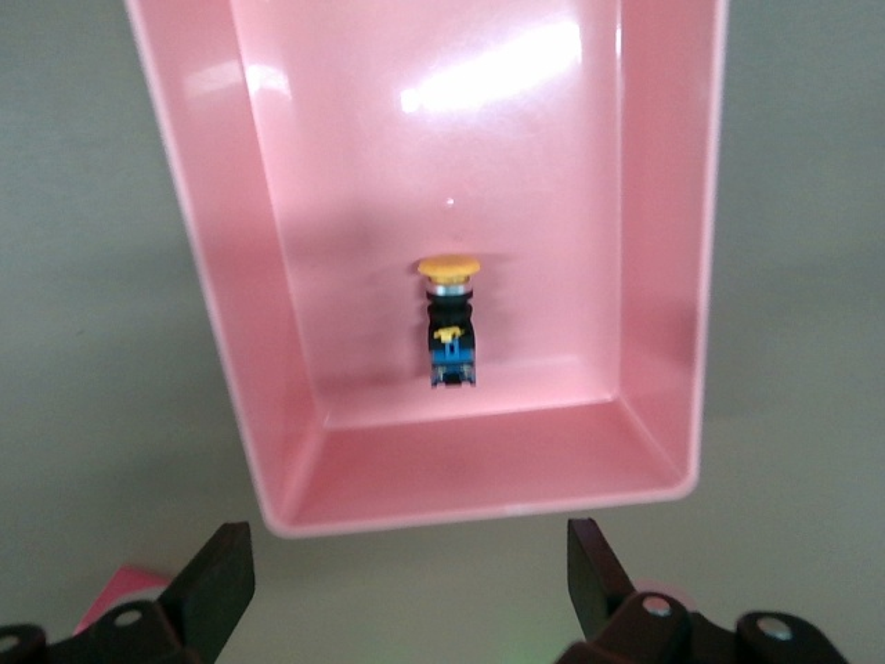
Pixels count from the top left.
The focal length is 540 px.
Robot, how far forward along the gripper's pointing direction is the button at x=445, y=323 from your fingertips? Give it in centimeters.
That'd be 17.6 centimeters.
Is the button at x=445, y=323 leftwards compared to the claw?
No
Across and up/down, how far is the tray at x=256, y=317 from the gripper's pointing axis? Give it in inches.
Go 3.8 inches left and 2.1 inches up.
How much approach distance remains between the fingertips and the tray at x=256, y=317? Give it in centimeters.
14.9 centimeters ahead.
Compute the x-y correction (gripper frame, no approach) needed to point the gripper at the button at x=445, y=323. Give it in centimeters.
You'd move 1.3 centimeters right and 4.7 centimeters up.
